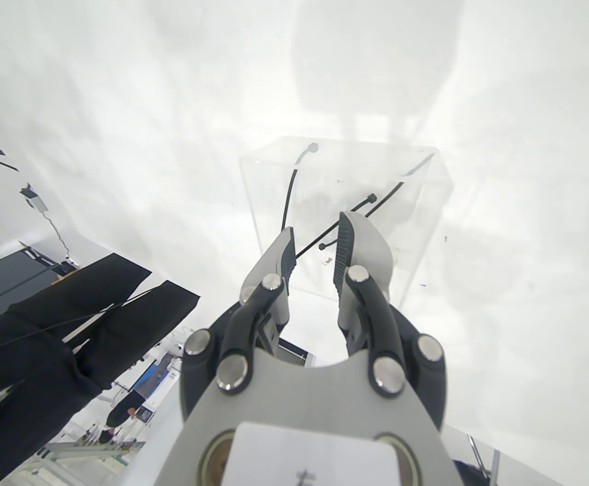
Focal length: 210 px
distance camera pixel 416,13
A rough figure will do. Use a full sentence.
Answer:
Relative to the camera, pixel 416,13 sits at a depth of 8 centimeters.
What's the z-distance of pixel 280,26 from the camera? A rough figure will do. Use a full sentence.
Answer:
The camera sees pixel 280,26 at a depth of 10 centimeters.
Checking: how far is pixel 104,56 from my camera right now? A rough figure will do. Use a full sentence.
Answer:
From the viewpoint of this photo, pixel 104,56 is 14 centimeters away.
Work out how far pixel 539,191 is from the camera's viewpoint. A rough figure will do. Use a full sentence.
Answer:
Seen from the camera, pixel 539,191 lies at a depth of 10 centimeters.
